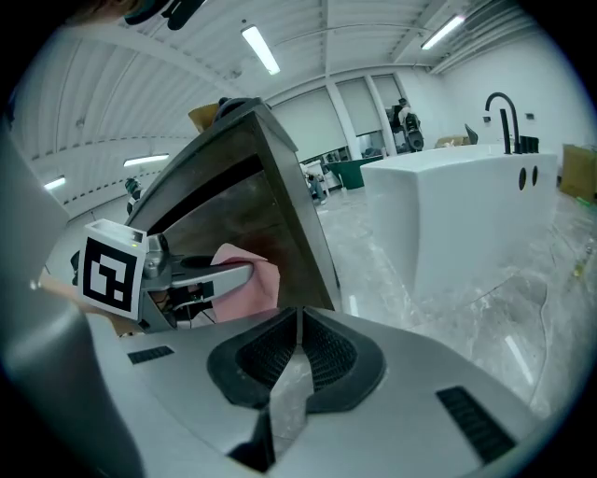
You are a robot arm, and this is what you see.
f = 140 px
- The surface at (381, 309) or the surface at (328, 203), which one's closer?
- The surface at (381, 309)
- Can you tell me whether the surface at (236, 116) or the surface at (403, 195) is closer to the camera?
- The surface at (236, 116)
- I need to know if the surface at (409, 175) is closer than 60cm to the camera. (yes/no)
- Yes
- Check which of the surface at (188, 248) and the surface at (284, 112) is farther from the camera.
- The surface at (284, 112)
